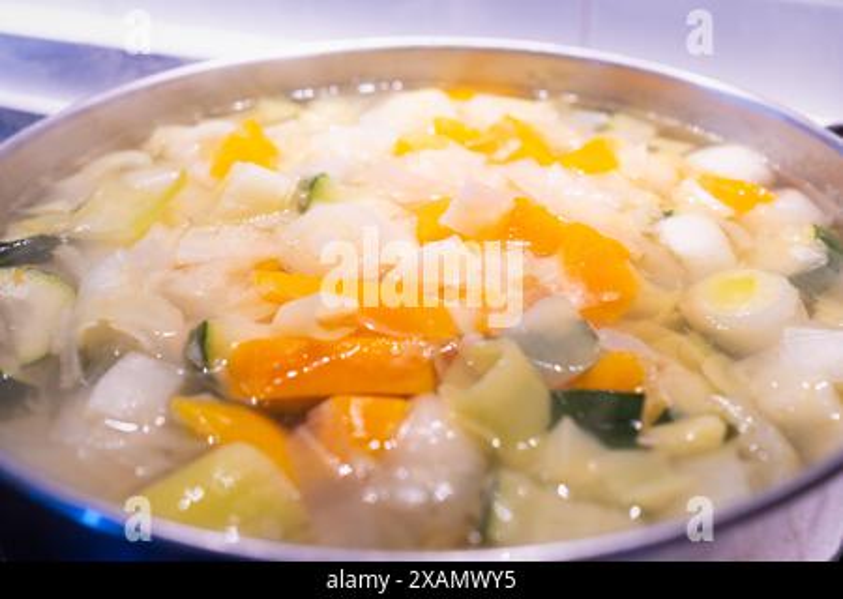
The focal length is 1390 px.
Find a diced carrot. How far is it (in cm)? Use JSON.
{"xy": [328, 367], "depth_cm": 29.6}
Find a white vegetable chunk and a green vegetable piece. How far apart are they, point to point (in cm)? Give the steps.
White vegetable chunk: at (742, 309), depth ≈ 32.3 cm
Green vegetable piece: at (602, 414), depth ≈ 28.6 cm
Difference in the image plane ≈ 4.3 cm
Depth difference = 32.3 - 28.6 = 3.7 cm
Straight-line distance = sqrt(difference in the image plane^2 + depth difference^2) = sqrt(4.3^2 + 3.7^2) = 5.7 cm
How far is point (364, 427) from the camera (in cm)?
28.6
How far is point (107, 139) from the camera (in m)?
0.398
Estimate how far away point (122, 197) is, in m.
0.364
